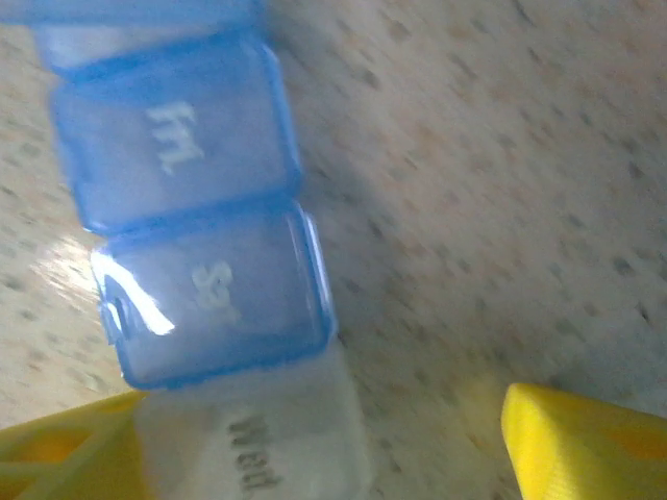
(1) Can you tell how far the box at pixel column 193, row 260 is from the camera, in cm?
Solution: around 7.6 centimeters
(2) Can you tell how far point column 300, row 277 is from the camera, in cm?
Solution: around 7.5 centimeters
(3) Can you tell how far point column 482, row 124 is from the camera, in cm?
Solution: around 8.9 centimeters
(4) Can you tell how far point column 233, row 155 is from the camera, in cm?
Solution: around 7.4 centimeters
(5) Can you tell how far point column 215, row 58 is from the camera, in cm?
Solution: around 7.3 centimeters
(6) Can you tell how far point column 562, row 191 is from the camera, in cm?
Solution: around 8.9 centimeters
